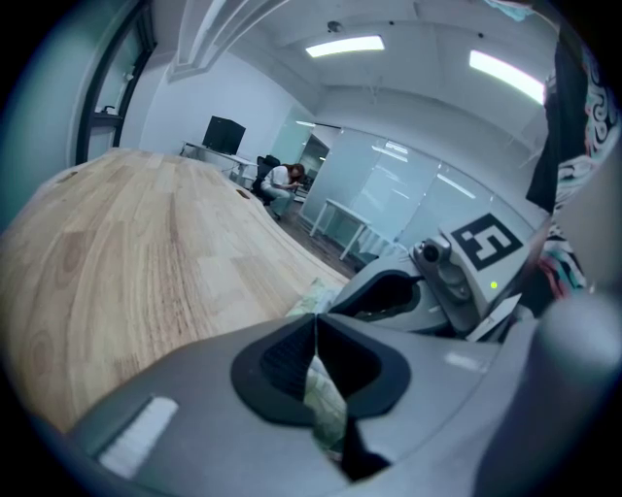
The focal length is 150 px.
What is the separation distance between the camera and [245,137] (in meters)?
2.471

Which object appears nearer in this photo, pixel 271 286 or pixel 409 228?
pixel 271 286

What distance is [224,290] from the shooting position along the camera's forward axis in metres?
0.183

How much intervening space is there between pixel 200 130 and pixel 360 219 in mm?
3171

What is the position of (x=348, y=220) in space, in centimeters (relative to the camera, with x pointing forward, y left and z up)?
(298.7, -73.3, 47.4)

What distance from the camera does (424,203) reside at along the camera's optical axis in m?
2.171

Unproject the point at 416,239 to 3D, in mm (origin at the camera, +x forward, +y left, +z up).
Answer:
(2277, -1819, 74)

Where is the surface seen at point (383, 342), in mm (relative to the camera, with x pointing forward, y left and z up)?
(60, -34, -49)

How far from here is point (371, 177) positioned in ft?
8.800

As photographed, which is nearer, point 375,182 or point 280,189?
point 280,189

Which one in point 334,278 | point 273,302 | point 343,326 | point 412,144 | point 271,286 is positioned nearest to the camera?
point 343,326

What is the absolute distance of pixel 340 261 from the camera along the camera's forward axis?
2459 mm

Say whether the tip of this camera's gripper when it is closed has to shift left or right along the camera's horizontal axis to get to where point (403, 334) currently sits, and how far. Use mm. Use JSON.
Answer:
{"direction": "right", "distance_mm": 40}

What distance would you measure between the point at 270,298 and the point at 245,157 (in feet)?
11.356

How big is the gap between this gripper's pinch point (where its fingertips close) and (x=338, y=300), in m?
0.047

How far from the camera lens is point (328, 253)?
2524mm

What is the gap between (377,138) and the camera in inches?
99.90

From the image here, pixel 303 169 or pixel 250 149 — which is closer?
pixel 303 169

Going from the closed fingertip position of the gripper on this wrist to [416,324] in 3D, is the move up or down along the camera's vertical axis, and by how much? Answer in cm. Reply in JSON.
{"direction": "down", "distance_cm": 1.9}

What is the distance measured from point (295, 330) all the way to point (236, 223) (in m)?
0.357

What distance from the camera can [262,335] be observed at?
7.0cm

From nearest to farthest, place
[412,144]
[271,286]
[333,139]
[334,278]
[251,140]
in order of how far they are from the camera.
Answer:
1. [271,286]
2. [334,278]
3. [412,144]
4. [251,140]
5. [333,139]

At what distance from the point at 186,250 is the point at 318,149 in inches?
169.39

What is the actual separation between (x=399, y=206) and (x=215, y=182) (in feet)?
9.097

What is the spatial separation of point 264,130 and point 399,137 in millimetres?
2834

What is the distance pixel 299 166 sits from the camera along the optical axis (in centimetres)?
221.3

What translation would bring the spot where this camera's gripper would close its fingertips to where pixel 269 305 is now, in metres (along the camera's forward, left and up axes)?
(0.092, 0.072, -0.038)
